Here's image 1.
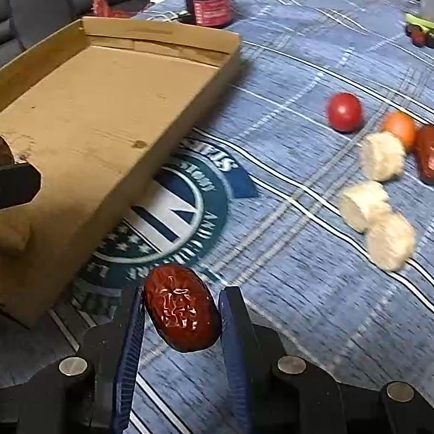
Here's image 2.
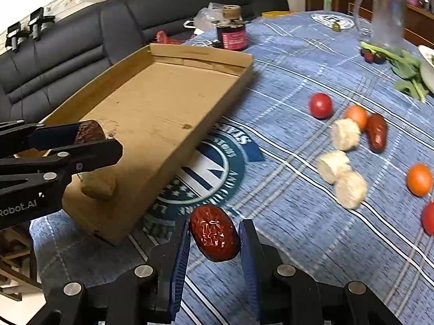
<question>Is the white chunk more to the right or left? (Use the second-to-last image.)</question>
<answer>Right.</answer>
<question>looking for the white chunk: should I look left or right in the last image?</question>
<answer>Right.</answer>
